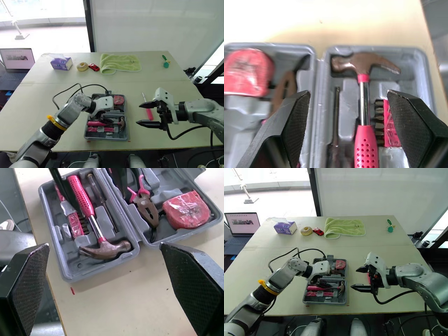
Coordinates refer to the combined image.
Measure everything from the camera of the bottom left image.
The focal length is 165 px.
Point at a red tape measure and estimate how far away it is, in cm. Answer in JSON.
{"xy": [185, 210], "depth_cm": 24.0}
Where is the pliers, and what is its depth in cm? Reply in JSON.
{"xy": [143, 197], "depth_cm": 27.0}
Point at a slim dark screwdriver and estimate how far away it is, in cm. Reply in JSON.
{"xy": [101, 197], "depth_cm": 29.0}
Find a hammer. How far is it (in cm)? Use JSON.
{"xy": [91, 220], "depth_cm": 27.1}
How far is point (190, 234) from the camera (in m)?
0.230
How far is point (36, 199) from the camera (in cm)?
33.6
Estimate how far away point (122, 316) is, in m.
0.221
